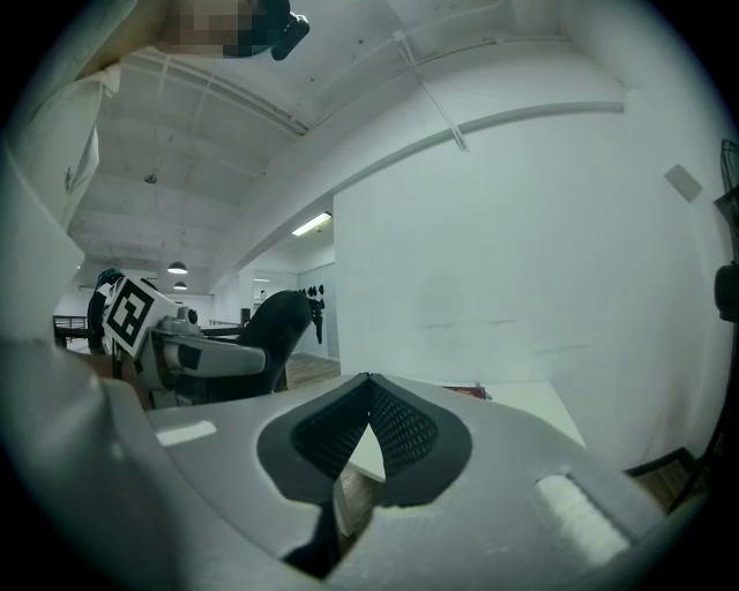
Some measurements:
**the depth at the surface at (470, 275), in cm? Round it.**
About 73 cm.

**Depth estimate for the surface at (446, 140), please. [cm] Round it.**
About 78 cm.

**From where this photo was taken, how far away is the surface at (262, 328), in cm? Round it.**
About 17 cm.

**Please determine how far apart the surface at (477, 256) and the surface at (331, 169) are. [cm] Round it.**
About 131 cm.

